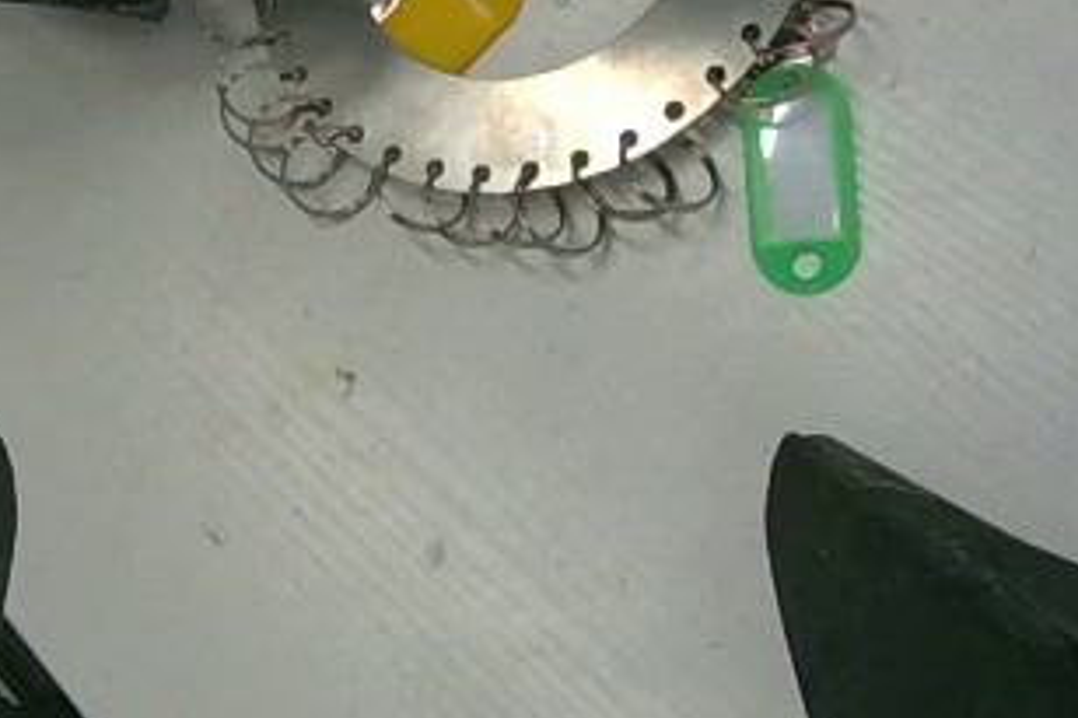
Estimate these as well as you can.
Question: With a dark bar growing down from the image's top, would the yellow key located at [456, 8] stay uncovered longer than the green tag located at [806, 225]?
A: yes
B: no
Answer: B

Question: Counting pixel columns from the left edge, does the green tag located at [806, 225] sit in a lower-numbered column than the yellow key located at [456, 8]?
A: yes
B: no
Answer: B

Question: If one person said the yellow key located at [456, 8] is left of the green tag located at [806, 225] and another said the green tag located at [806, 225] is left of the yellow key located at [456, 8], which claim would be right, the second claim or the first claim?
A: the second claim
B: the first claim
Answer: B

